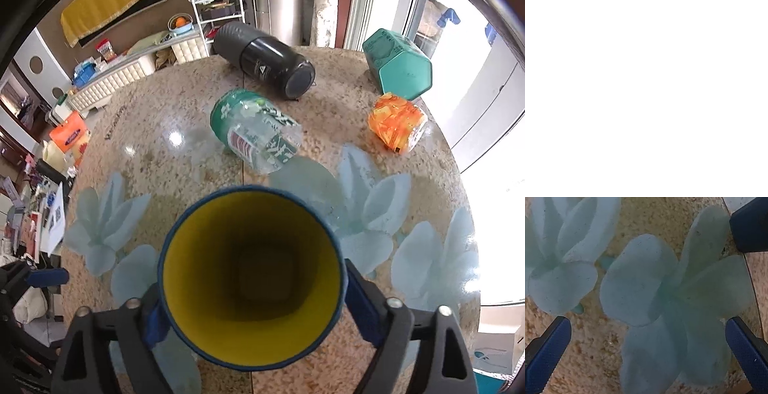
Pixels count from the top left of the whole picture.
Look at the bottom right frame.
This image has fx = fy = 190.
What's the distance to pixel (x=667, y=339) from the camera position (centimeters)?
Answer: 19.3 cm
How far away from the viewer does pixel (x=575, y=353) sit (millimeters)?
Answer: 175 mm
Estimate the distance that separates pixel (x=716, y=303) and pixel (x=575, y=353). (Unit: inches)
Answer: 6.4 in
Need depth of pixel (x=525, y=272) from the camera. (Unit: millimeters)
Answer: 158 mm
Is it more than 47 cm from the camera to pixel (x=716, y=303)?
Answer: No
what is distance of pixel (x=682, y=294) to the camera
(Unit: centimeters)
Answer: 19.1 cm
